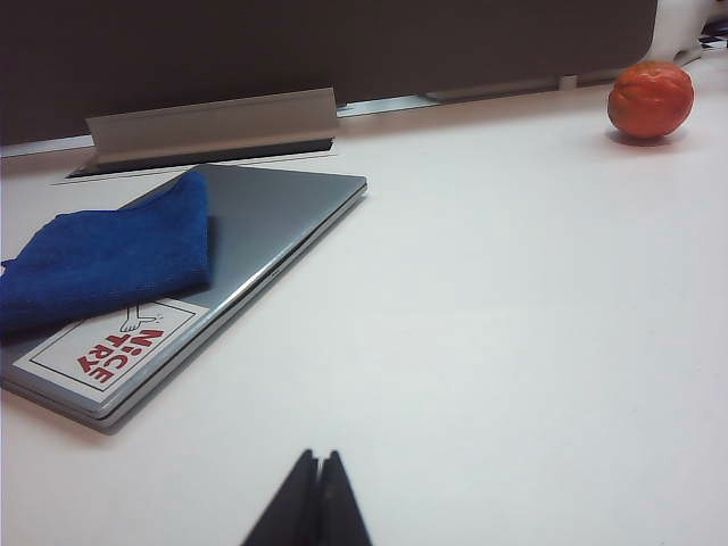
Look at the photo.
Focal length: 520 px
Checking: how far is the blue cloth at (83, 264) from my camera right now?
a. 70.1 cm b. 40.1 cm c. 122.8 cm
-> b
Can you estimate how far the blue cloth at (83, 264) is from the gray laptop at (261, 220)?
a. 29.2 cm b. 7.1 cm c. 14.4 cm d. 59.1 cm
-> c
